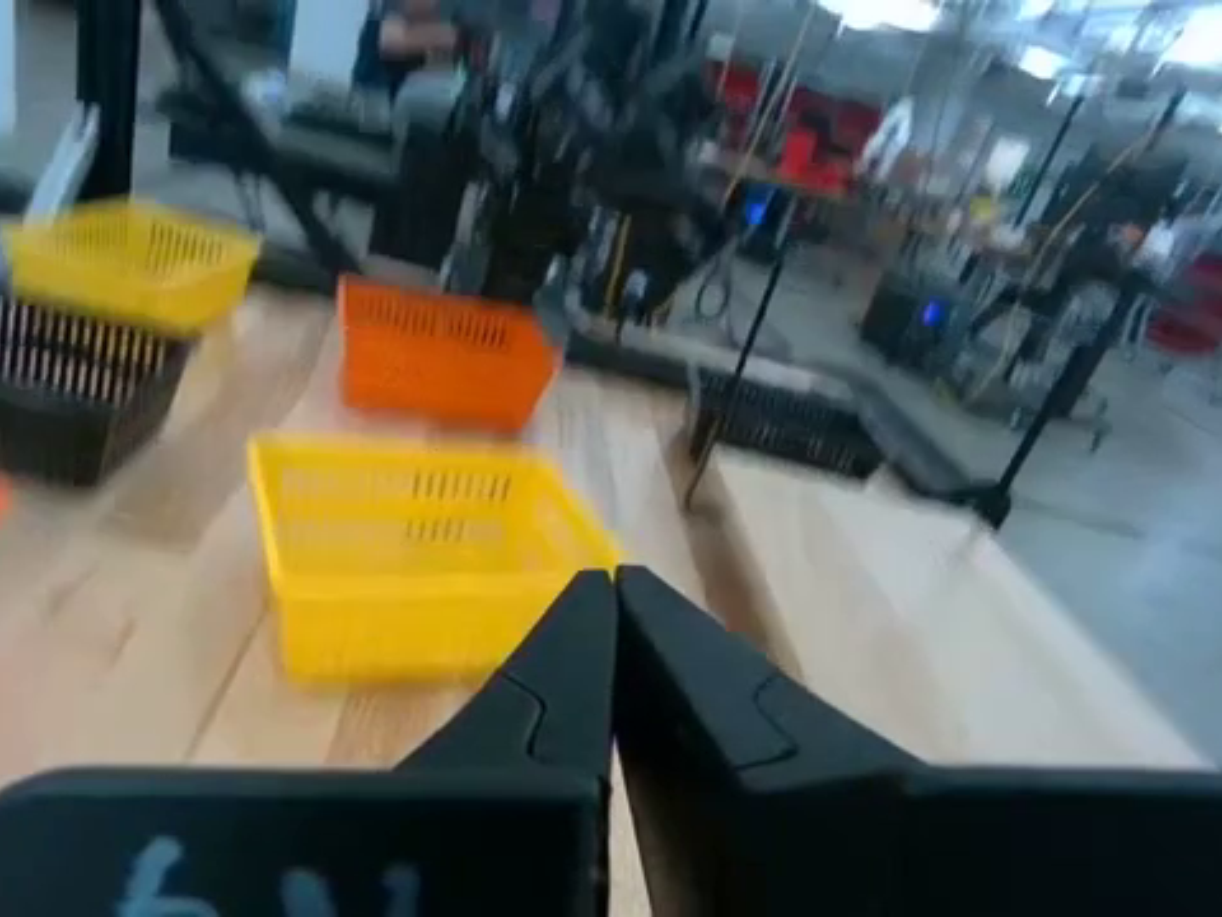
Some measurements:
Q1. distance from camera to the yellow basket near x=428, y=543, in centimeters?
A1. 43.4

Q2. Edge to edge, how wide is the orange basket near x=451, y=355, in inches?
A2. 5.7

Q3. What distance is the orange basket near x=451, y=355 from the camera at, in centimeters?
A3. 57.1

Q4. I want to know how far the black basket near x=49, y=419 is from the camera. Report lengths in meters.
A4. 0.387

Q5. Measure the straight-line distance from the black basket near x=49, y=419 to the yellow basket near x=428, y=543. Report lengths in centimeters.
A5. 19.2

